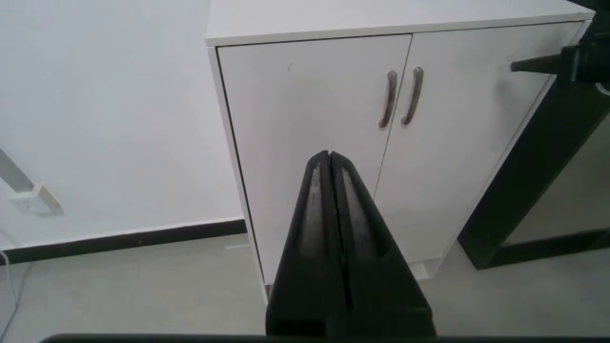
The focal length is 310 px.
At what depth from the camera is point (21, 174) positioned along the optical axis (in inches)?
29.36

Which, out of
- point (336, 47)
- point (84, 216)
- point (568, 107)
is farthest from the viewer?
point (84, 216)

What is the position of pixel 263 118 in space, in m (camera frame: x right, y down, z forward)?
(-0.054, -0.073, 0.423)

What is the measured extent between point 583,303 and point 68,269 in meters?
1.51

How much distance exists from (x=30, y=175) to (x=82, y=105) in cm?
26.3

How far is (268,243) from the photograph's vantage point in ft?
2.07

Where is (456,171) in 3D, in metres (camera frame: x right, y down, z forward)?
(0.285, -0.003, 0.588)

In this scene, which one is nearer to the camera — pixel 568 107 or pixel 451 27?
pixel 451 27

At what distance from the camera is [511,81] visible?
1.523 feet

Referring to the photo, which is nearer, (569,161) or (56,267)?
(569,161)

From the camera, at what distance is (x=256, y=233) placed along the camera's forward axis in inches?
23.52

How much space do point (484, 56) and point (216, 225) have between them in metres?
0.82

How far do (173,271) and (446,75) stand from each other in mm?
880

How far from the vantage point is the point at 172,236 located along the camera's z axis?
97.2cm

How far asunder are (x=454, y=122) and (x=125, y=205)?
2.742 feet

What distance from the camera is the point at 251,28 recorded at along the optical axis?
1.165ft

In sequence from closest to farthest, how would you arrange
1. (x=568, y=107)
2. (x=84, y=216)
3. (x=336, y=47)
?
(x=336, y=47) → (x=568, y=107) → (x=84, y=216)

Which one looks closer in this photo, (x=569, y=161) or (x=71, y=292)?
(x=569, y=161)

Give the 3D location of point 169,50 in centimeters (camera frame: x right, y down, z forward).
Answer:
(-26.1, -23.7, 61.2)

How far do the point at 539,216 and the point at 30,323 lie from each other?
135.0 centimetres

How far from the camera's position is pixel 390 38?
1.259ft

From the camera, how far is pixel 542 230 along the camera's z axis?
0.84m

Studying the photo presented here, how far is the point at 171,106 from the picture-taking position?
691mm
